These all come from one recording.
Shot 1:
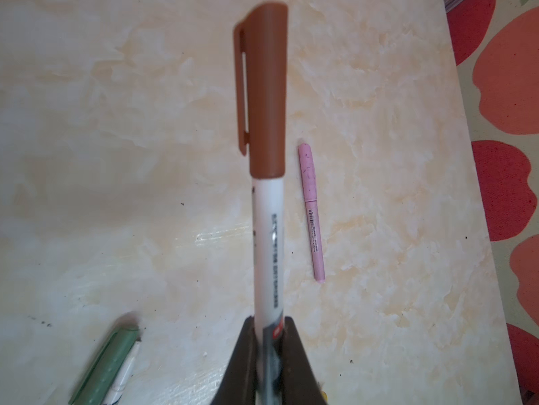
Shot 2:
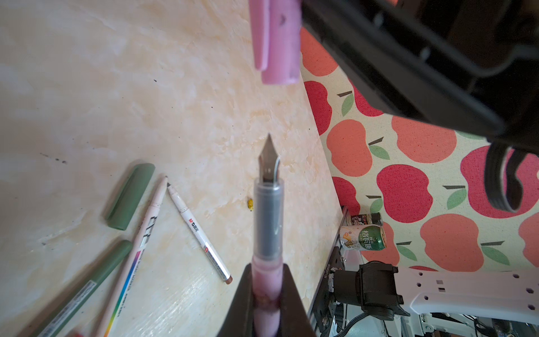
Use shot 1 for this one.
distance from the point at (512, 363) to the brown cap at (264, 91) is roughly 59.7 cm
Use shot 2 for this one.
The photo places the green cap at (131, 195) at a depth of 16.4 cm.
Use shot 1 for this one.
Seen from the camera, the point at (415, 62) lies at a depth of 35.8 cm.
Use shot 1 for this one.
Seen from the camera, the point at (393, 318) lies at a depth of 28.6 cm.
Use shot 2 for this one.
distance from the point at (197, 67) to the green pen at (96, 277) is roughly 24.3 cm
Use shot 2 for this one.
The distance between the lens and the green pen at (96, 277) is 13.7 cm.
